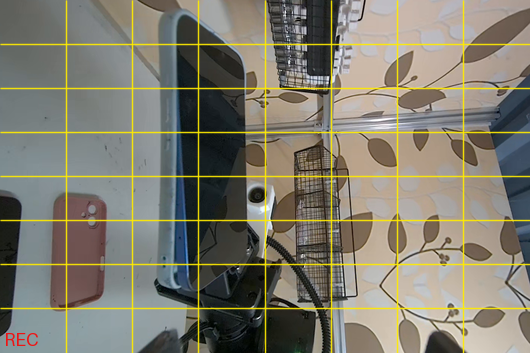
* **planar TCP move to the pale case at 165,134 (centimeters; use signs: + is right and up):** [-7.1, 5.8]
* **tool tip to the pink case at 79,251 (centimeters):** 44.3
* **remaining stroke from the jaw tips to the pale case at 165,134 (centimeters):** 7.0
